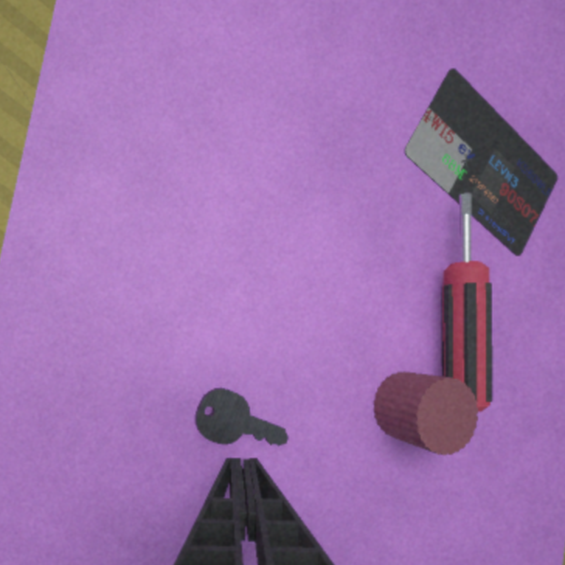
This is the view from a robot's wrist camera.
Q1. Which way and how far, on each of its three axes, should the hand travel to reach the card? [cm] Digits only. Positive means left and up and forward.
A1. -12.2, +12.9, +6.4

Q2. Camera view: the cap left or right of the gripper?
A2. right

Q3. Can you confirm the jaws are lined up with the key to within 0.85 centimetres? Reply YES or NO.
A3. NO

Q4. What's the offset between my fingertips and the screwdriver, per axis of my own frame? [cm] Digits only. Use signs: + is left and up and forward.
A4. -10.1, +5.6, +2.8

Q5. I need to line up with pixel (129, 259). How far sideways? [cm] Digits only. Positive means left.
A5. +4.2

